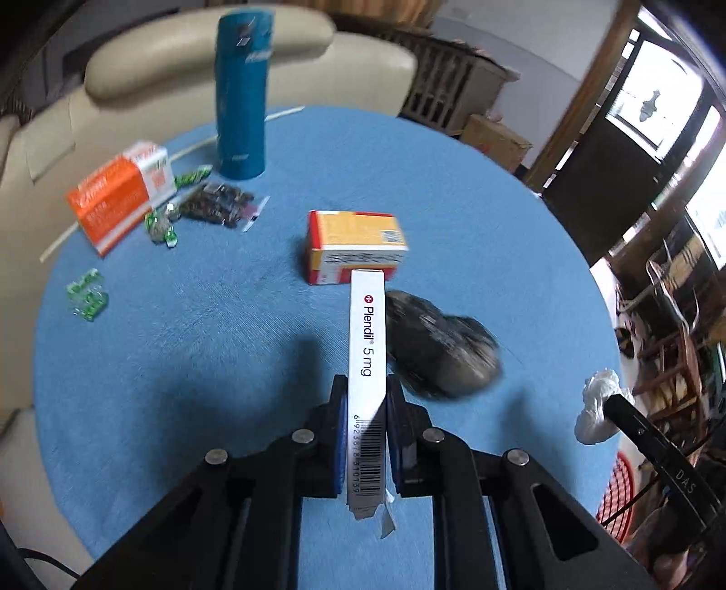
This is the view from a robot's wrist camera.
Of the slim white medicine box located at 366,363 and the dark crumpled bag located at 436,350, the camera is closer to the slim white medicine box.
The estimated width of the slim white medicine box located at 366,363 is 1.5 cm.
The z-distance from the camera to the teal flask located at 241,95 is 21.4 cm.
